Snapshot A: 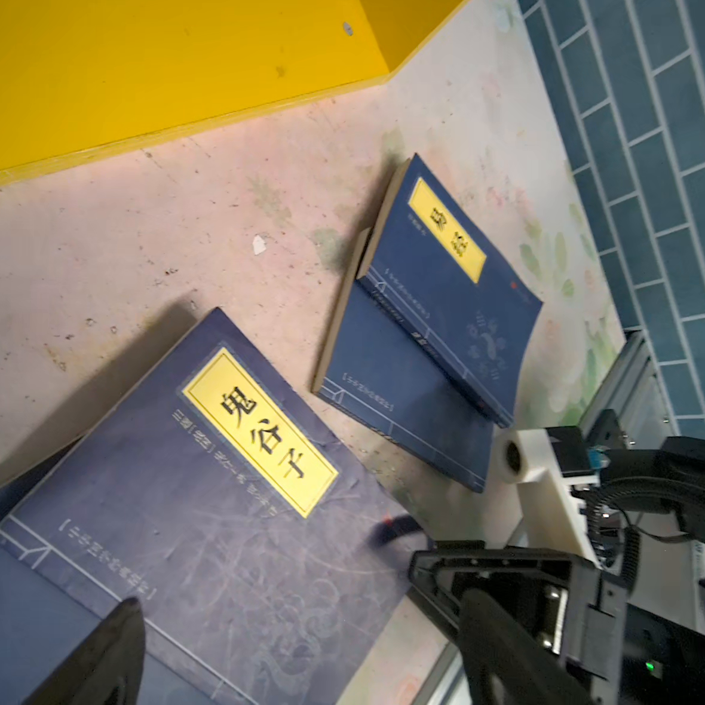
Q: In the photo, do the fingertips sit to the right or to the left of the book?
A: right
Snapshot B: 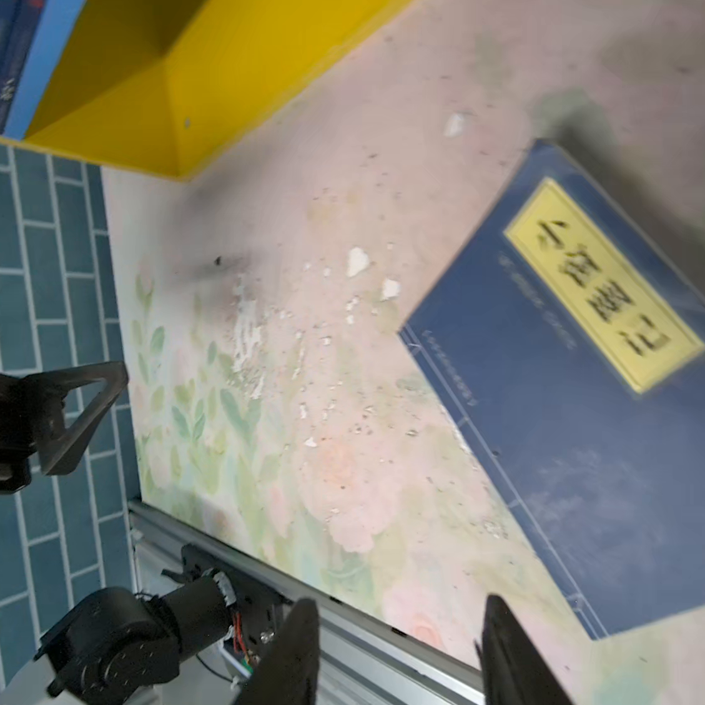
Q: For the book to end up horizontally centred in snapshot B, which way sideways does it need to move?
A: right
